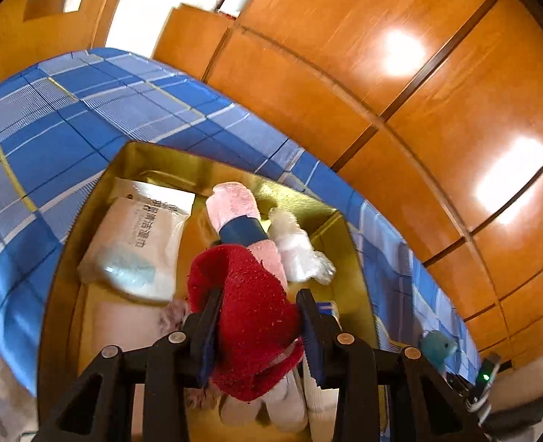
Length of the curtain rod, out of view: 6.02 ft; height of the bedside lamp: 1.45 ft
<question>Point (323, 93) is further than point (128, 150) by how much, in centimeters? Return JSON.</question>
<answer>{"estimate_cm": 23.2}</answer>
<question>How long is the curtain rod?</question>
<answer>6.02 ft</answer>
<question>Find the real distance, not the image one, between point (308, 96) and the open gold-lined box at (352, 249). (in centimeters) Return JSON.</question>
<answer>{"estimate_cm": 34.2}</answer>
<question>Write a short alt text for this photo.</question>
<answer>A gripper holds a crinkled red item above an open box of assorted things on a blue plaid cloth.</answer>
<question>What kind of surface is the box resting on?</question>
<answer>A blue plaid cloth</answer>
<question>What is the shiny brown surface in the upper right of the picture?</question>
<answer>A wooden panel, possibly a headboard</answer>
